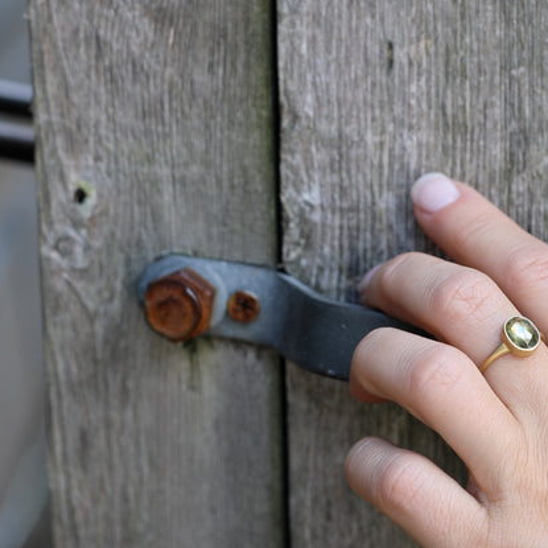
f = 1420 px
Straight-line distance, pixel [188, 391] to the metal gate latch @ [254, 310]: 1.4 inches.
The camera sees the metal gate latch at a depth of 17.2 inches.
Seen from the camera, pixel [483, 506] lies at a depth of 15.2 inches.
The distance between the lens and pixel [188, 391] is 17.7 inches.
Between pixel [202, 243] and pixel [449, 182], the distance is 3.1 inches.
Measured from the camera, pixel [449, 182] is 16.7 inches away.
